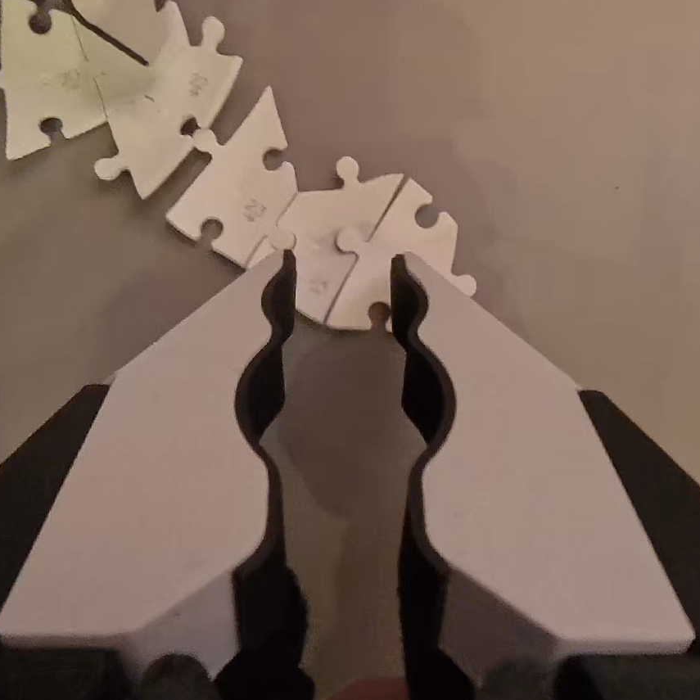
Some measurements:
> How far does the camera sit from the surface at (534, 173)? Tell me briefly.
The surface at (534, 173) is at a depth of 0.161 meters.
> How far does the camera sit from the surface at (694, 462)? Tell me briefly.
The surface at (694, 462) is at a depth of 0.160 meters.
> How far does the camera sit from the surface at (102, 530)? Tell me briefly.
The surface at (102, 530) is at a depth of 0.074 meters.
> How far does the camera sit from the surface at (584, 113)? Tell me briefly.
The surface at (584, 113) is at a depth of 0.160 meters.
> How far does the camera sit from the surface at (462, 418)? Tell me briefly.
The surface at (462, 418) is at a depth of 0.090 meters.
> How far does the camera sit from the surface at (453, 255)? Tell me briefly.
The surface at (453, 255) is at a depth of 0.162 meters.
